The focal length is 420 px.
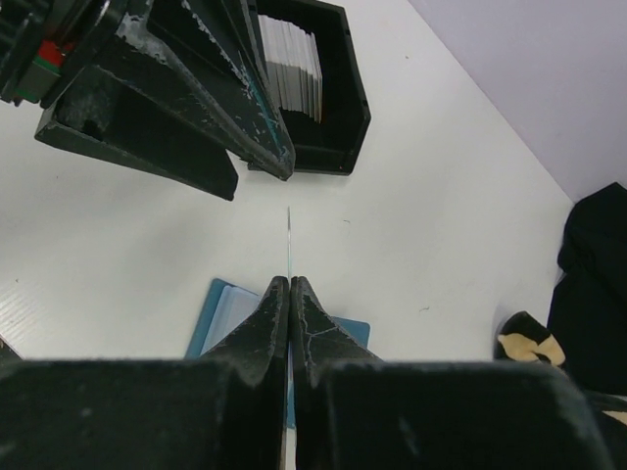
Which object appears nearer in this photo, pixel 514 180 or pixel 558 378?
pixel 558 378

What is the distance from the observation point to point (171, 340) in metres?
0.347

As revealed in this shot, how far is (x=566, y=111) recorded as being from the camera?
0.650 meters

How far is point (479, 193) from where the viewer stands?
61.1 centimetres

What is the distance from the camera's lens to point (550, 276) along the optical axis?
2.078ft

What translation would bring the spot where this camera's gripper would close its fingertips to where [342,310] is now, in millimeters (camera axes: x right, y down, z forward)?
(38, 61, 290)

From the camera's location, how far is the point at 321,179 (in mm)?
479

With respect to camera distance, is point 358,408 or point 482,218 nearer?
point 358,408

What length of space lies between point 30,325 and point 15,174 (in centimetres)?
12.2

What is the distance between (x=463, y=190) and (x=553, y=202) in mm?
207

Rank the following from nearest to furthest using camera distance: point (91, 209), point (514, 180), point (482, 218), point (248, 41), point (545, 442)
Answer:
point (545, 442), point (248, 41), point (91, 209), point (482, 218), point (514, 180)

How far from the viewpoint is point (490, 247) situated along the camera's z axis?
23.07 inches

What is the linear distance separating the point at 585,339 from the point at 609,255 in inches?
5.52

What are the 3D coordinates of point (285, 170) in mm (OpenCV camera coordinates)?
(-11, -25, 168)

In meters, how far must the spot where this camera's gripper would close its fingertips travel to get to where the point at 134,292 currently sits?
0.242

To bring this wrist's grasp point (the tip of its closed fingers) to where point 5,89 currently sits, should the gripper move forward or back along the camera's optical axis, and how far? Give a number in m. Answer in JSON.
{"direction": "back", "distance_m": 0.019}

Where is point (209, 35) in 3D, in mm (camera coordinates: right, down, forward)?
(-34, -64, 134)

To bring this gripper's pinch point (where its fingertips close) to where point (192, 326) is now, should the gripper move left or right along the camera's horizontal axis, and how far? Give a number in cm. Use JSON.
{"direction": "left", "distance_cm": 9.6}

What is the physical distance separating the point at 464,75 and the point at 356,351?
27.72 inches

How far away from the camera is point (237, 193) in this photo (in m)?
0.421

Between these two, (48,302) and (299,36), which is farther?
(299,36)

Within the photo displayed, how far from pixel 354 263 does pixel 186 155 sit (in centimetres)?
30.9

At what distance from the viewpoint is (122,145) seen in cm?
15.9

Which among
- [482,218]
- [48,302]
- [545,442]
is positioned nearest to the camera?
[545,442]

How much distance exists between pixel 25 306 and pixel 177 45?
268 mm

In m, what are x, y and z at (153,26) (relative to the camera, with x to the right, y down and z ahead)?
(-0.046, -0.060, 0.119)

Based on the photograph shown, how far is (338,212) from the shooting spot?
0.476m
